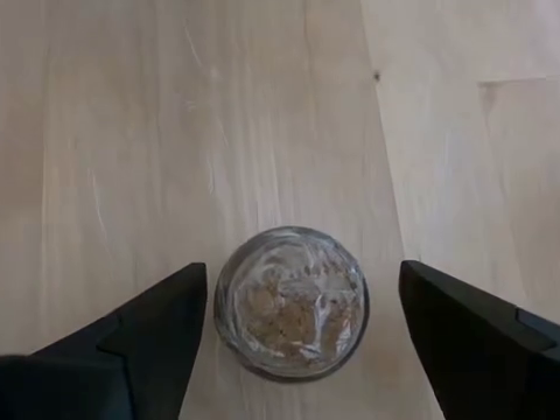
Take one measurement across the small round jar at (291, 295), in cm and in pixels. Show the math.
True span ≈ 3.6 cm
Endpoints: (291, 226), (291, 380)
Span in the image = 380 − 226 = 154 px
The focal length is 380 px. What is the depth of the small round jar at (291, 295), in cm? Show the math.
Depth = focal length × true span / span in the image = 380 × 3.6 / 154 = 8.9 cm
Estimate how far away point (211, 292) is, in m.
0.144
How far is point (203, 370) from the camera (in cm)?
13.7
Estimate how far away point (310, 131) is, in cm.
15.9
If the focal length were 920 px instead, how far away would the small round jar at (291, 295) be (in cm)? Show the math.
Depth = focal length × true span / span in the image = 920 × 3.6 / 154 = 21.5 cm
